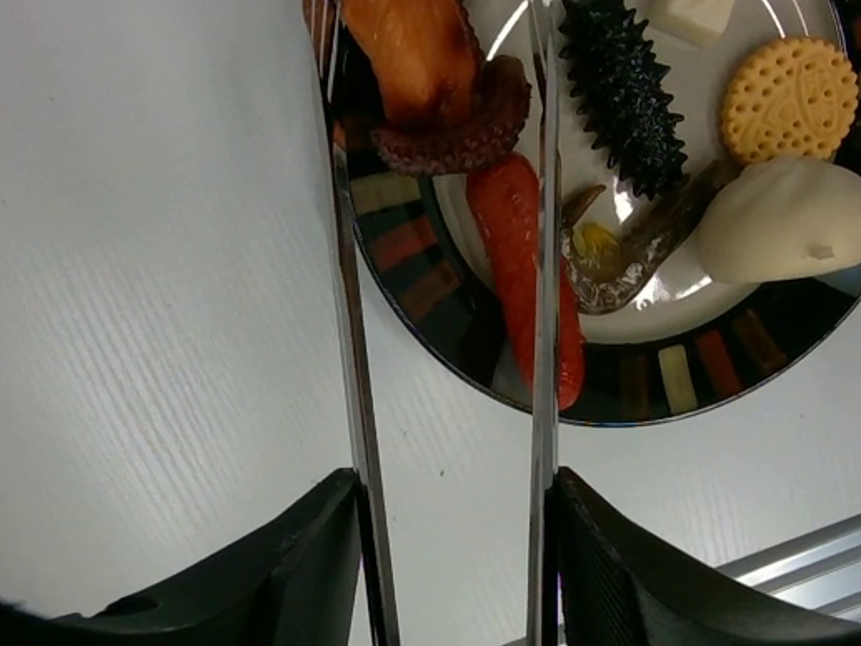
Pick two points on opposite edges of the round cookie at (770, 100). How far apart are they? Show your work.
Physical size ≈ 4.8 cm
Edge pixels: (722, 103), (856, 95)
Size in pixels = √((856 − 722)² + (103 − 95)²) = 134 px
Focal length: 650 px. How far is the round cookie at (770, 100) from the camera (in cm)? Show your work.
Depth = focal length × physical size ÷ size in pixels = 650 × 4.8 ÷ 134 = 23.3 cm
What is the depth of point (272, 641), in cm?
7.9
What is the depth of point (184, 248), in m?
0.25
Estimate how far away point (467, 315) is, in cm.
25.0
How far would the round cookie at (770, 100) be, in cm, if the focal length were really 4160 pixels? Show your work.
Depth = focal length × physical size ÷ size in pixels = 4160 × 4.8 ÷ 134 = 149.0 cm
